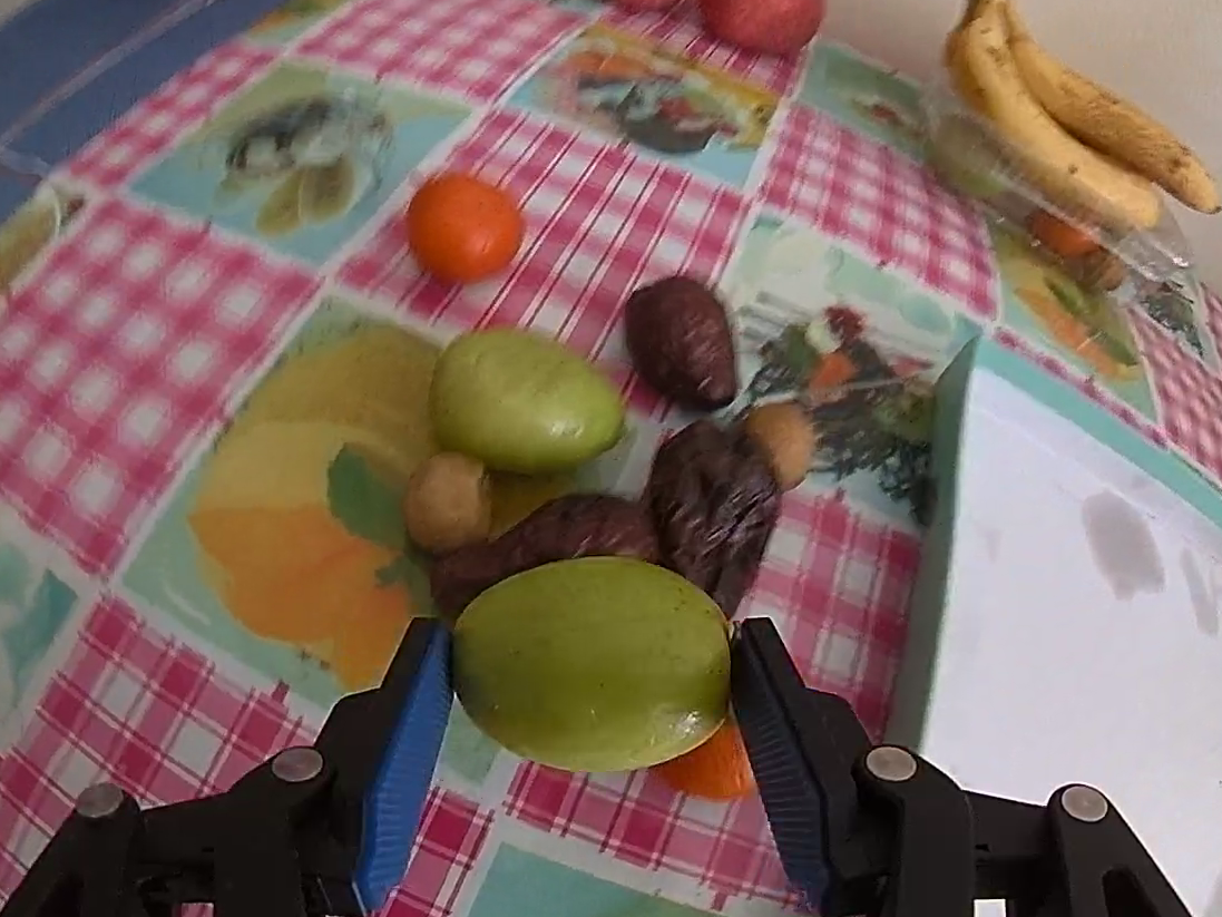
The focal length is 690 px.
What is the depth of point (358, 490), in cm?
18.0
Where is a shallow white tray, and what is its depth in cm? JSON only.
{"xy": [1111, 626], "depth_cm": 19.8}
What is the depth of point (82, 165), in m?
0.225
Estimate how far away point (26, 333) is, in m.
0.182
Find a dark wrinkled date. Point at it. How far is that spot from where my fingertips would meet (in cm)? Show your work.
Where the fingertips would meet: pixel (590, 648), depth: about 12.9 cm
Dark wrinkled date: pixel (714, 495), depth: about 16.8 cm
Forward = object depth - fingertip depth = 16.8 - 12.9 = 3.9 cm
Right of the fingertips: about 3.1 cm
Down from the fingertips: about -2.8 cm
Straight-line distance = sqrt(forward^2 + right^2 + down^2) = sqrt(3.9^2 + 3.1^2 + (-2.8)^2) = 5.7 cm
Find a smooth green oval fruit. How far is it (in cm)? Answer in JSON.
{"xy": [578, 661], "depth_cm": 10.5}
